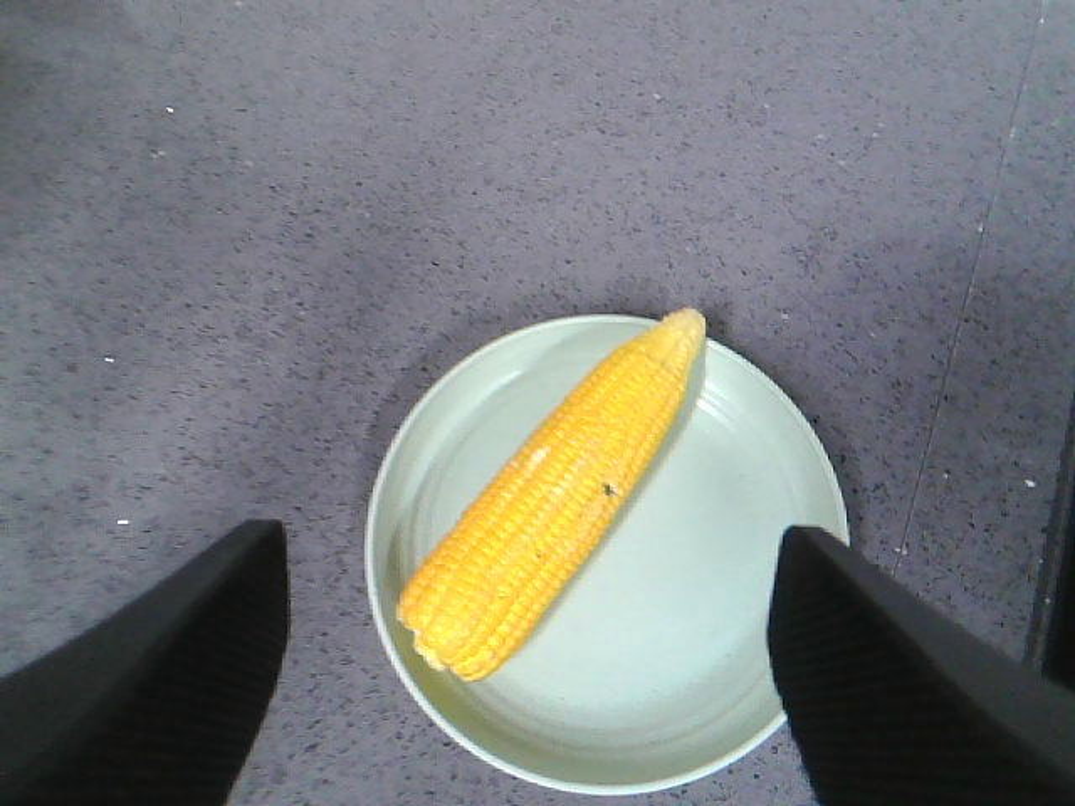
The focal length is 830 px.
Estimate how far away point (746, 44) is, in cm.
47.4
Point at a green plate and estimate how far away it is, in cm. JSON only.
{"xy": [640, 689], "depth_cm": 33.2}
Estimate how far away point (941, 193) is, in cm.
42.5
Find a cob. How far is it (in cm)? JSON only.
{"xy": [531, 528], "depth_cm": 31.9}
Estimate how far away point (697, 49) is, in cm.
47.5
